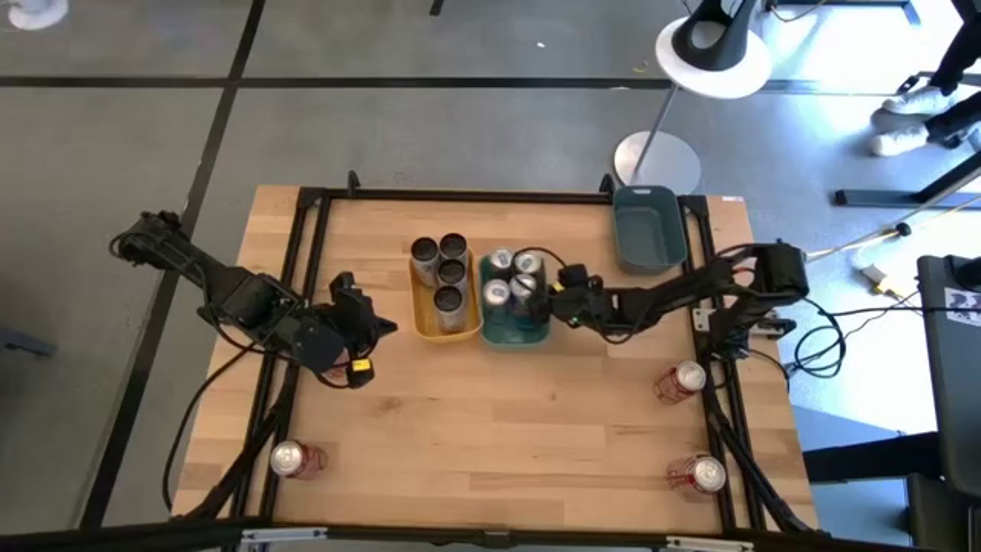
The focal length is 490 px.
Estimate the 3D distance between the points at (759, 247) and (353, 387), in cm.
63.7
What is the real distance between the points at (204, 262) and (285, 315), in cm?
13.6
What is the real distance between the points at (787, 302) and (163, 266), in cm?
94.3
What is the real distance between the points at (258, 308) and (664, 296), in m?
0.61
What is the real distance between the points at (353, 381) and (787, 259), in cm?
64.9
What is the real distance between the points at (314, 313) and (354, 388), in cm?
12.8
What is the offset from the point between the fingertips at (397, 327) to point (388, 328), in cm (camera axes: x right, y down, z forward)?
-1.0, 0.0, -2.5
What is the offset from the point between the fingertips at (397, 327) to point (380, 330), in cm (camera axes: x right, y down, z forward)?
-2.0, 0.1, -3.9
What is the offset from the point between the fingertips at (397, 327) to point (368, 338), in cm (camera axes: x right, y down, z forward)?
-3.2, 0.9, -7.0
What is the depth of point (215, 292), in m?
0.64
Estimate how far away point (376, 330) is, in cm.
78.0
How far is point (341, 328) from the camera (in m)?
0.71
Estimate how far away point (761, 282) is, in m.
0.72
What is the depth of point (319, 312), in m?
0.72
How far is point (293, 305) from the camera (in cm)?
65.7
